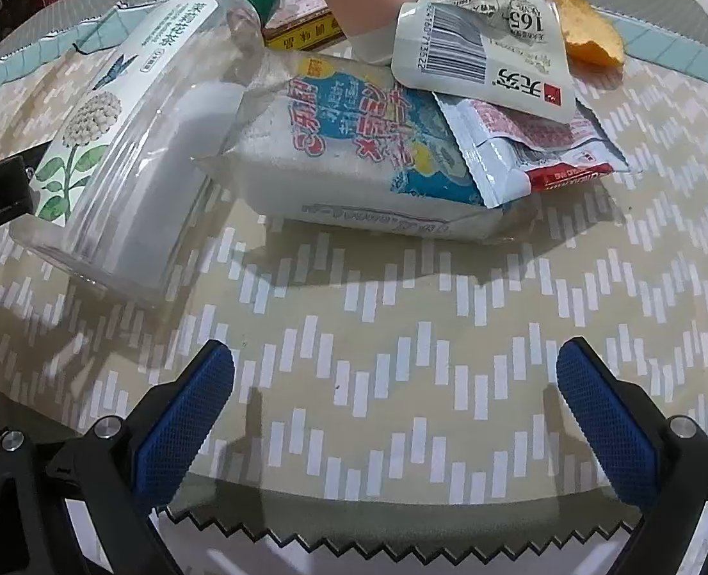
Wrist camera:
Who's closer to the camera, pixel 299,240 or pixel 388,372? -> pixel 388,372
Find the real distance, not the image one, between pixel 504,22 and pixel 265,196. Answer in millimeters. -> about 127 mm
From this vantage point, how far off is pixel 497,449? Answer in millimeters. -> about 114 mm
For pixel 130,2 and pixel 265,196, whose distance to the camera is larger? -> pixel 130,2
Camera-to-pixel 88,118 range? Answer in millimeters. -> about 122 mm
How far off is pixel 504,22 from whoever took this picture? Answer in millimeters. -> about 136 mm
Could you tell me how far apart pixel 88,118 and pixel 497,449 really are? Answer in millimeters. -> about 192 mm
